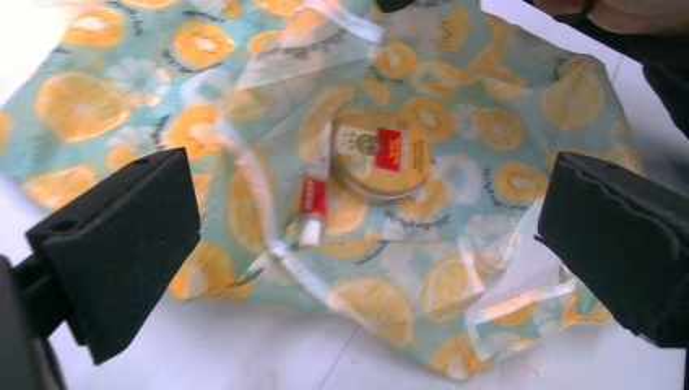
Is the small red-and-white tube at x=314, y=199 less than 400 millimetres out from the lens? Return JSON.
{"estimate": true}

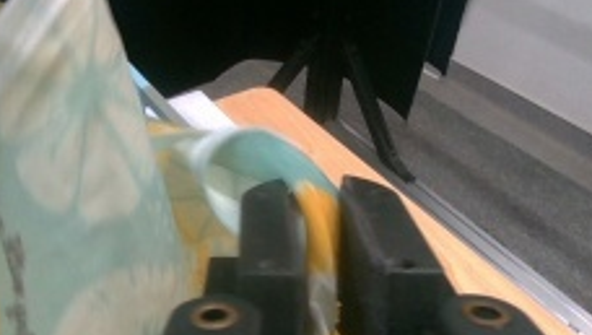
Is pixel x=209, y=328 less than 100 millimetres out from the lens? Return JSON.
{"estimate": true}

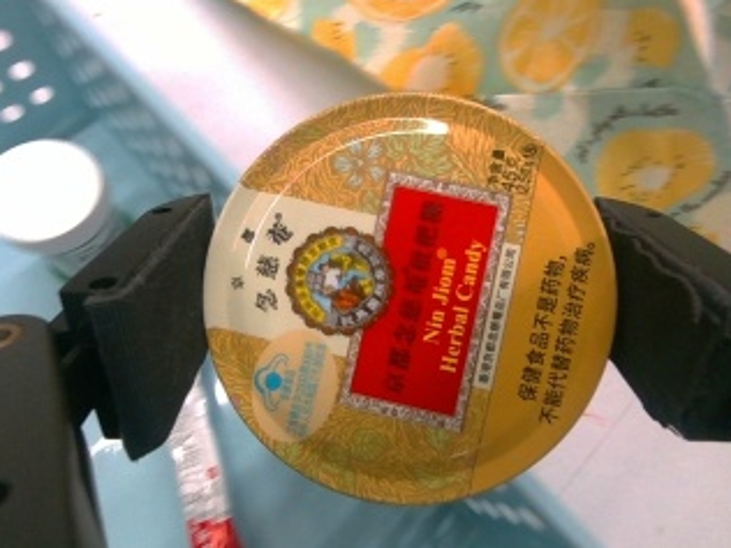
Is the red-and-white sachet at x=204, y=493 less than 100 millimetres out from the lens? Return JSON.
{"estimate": false}

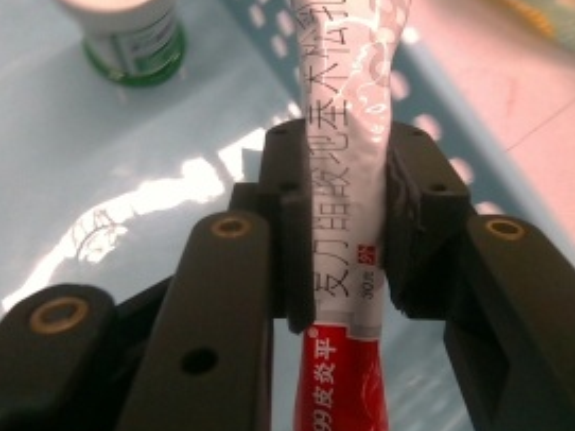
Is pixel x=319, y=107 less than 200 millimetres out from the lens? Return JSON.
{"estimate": true}

